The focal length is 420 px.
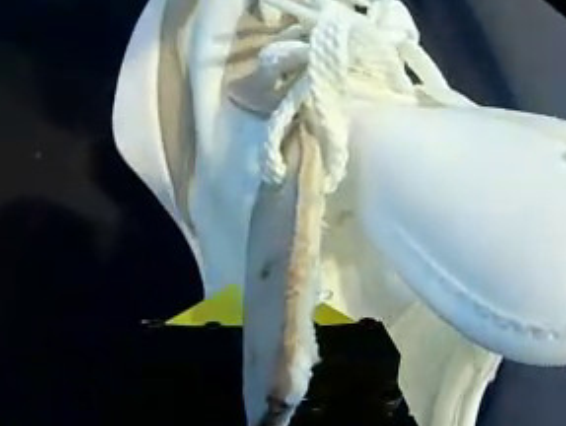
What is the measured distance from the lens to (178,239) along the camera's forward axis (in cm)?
22.8

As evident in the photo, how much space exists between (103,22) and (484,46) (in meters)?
0.376

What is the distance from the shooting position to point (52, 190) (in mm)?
202

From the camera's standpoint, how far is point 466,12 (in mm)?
386

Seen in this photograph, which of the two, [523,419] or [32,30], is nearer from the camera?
[32,30]

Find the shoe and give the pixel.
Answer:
[426,188]

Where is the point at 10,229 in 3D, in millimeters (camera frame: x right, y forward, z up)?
(-143, 189, -16)

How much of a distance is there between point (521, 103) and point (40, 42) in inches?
18.04

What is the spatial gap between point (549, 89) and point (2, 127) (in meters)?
0.566

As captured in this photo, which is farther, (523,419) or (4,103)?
(523,419)

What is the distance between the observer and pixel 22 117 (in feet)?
0.650

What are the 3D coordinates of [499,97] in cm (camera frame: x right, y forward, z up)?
(22.7, 38.0, 10.9)

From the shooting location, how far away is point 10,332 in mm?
182

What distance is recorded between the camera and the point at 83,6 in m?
0.219

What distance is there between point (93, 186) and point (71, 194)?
0.043ft

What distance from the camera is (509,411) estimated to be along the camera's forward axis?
32.3cm

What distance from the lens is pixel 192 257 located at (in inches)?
8.83
